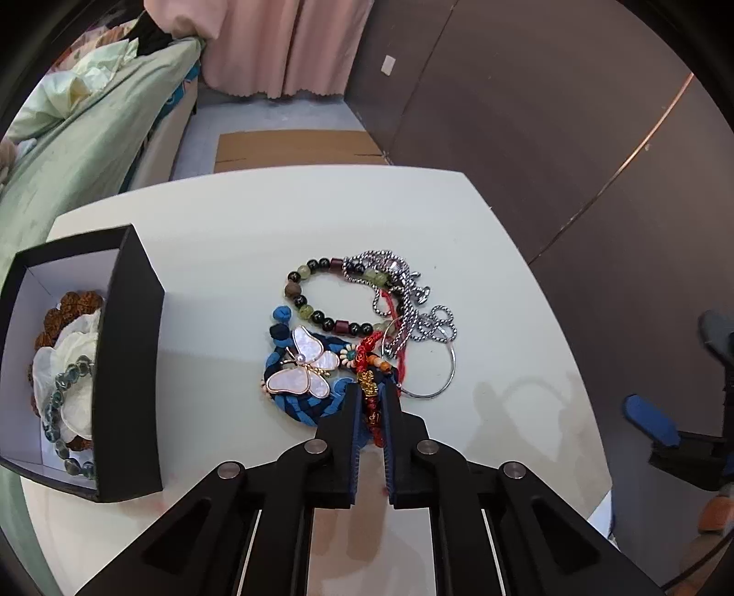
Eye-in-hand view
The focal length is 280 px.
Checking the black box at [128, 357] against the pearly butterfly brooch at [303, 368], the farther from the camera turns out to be the pearly butterfly brooch.
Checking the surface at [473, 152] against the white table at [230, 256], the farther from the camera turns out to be the surface at [473, 152].
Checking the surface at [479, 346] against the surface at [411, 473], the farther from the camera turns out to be the surface at [479, 346].
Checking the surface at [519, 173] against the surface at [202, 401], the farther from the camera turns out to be the surface at [519, 173].
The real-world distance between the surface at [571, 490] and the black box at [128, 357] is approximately 28.5 centimetres.
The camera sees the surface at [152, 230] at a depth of 15.3 centimetres.
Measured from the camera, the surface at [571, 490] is 14.2 centimetres away.
